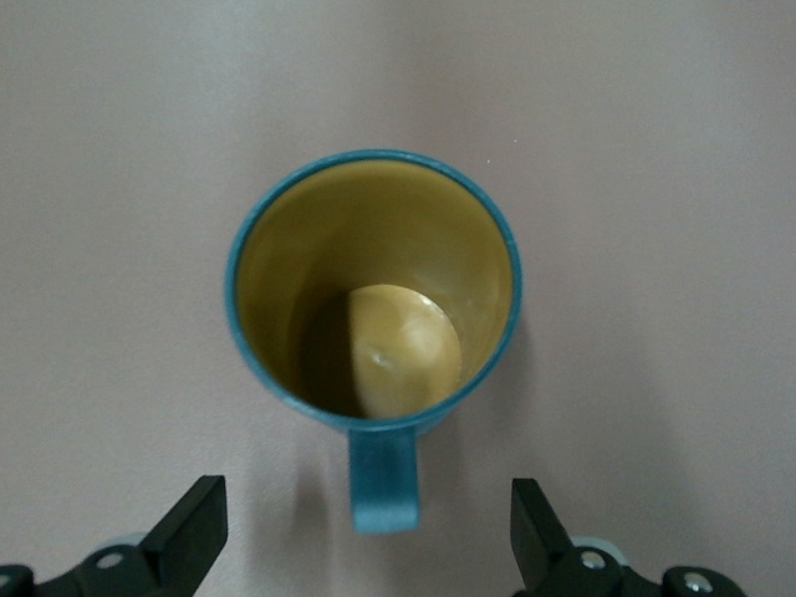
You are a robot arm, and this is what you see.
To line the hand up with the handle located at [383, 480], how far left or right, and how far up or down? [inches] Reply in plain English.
Correction is 0.2 inches to the right and 0.3 inches up.
